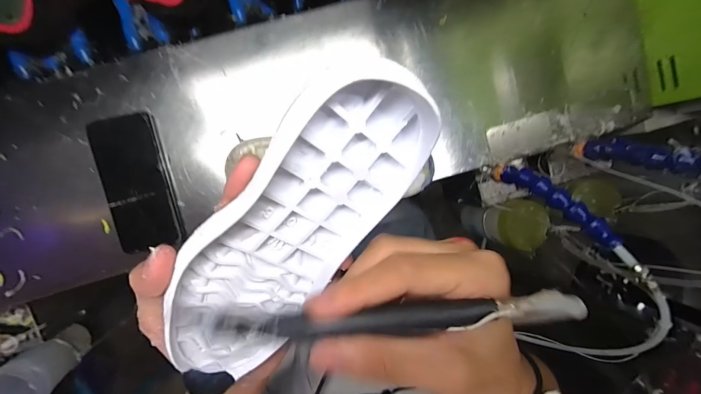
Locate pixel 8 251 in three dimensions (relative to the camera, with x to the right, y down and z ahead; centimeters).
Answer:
(-40.9, 6.5, 37.8)

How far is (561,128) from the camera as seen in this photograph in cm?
41.6

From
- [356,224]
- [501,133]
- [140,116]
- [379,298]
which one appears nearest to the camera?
[379,298]

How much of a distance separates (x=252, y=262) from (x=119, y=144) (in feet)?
1.001

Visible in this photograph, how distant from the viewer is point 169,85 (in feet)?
1.249

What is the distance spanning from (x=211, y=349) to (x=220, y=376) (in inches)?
0.75

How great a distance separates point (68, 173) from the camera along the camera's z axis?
0.379 m

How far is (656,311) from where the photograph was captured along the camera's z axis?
29.9 cm

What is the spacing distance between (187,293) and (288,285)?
54 millimetres

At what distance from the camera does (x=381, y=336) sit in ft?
0.465

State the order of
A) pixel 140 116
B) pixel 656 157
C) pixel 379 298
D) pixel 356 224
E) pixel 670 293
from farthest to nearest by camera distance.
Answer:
pixel 670 293
pixel 140 116
pixel 656 157
pixel 356 224
pixel 379 298

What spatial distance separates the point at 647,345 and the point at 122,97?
24.95 inches

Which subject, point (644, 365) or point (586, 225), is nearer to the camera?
point (586, 225)

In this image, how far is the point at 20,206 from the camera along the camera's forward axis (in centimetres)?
37.8

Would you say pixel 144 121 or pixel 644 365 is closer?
pixel 144 121

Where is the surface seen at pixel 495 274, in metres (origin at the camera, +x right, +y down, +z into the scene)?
(0.068, 0.036, 0.149)

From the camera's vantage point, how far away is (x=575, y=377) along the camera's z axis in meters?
0.691

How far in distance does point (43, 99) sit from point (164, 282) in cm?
37.9

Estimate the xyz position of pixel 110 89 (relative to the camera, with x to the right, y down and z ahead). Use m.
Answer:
(-0.285, -0.128, 0.375)

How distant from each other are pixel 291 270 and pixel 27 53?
0.481m

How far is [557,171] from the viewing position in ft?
1.581

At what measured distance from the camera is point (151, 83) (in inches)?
14.88

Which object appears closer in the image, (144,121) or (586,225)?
(586,225)
